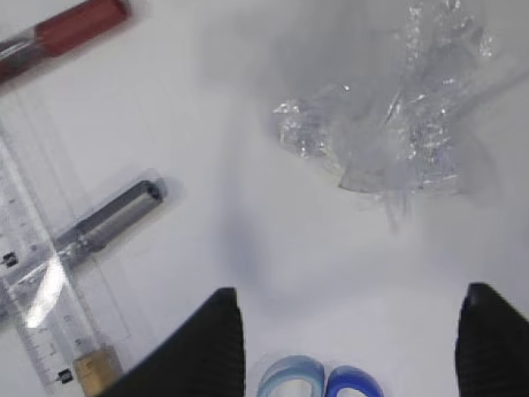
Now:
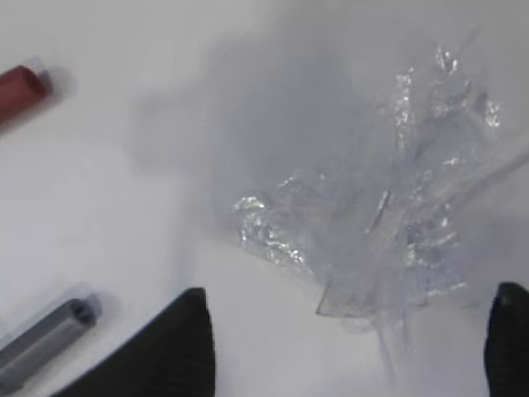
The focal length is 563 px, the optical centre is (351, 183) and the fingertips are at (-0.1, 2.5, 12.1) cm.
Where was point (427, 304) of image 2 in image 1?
[423, 189]
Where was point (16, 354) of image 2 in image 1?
[102, 219]
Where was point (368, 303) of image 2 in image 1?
[379, 179]
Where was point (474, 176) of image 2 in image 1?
[468, 93]
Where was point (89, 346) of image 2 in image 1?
[154, 221]
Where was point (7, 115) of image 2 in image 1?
[97, 31]
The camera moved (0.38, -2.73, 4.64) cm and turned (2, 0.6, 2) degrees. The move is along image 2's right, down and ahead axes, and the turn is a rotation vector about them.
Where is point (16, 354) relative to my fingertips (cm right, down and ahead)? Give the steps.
Match in image 1: (102, 219)
Lens distortion: small
Corrected for the turn = (102, 219) rotated by (-2, -0.6, -2) degrees = (96, 248)
Shift in y = 248 - 354 = -106 px
Pixels from centre = 248 - 183 = 65 px
Depth = (focal length * move down - pixels from centre * move ahead) / shift = (563 * (-2.73) - 65 * 4.64) / (-106) = (-1536.99 - 301.6) / (-106) = -1838.59 / (-106) = 17.3 cm
Right of the camera: about -10.1 cm
Down from the camera: about 5.3 cm
From the fingertips = (right, down, depth) - fingertips = (-10.1, 5.3, 17.3) - (-0.1, 2.5, 12.1) = (-10.0, 2.8, 5.2) cm
Between the fingers? no
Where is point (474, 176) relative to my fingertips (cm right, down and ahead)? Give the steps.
Match in image 1: (468, 93)
Lens distortion: small
Corrected for the turn = (468, 93) rotated by (-2, -0.6, -2) degrees = (458, 109)
Shift in y = 109 - 176 = -67 px
Pixels from centre = 109 - 183 = -74 px
Depth = (focal length * move down - pixels from centre * move ahead) / shift = (563 * (-2.73) - (-74) * 4.64) / (-67) = (-1536.99 - (-343.36)) / (-67) = -1193.63 / (-67) = 17.8 cm
Right of the camera = (x - centre x) * depth / focal length = (474 - 351) * 17.8 / 563 = 3.9 cm
Down from the camera = (y - centre y) * depth / focal length = (176 - 183) * 17.8 / 563 = -0.2 cm
From the fingertips = (right, down, depth) - fingertips = (3.9, -0.2, 17.8) - (-0.1, 2.5, 12.1) = (4.0, -2.7, 5.7) cm
Between the fingers? no
